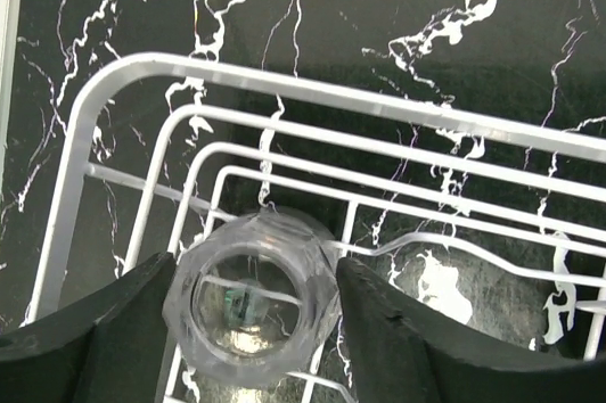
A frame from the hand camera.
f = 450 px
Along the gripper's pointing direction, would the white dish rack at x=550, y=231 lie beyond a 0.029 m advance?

yes

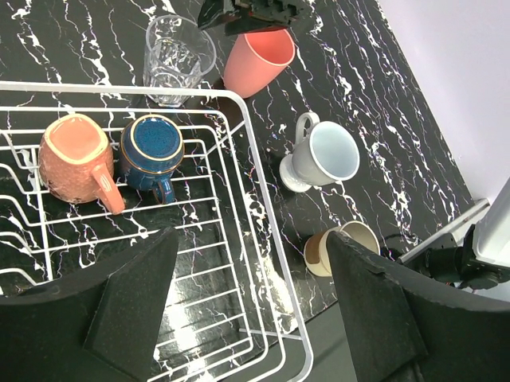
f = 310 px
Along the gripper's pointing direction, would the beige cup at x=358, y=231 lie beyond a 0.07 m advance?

yes

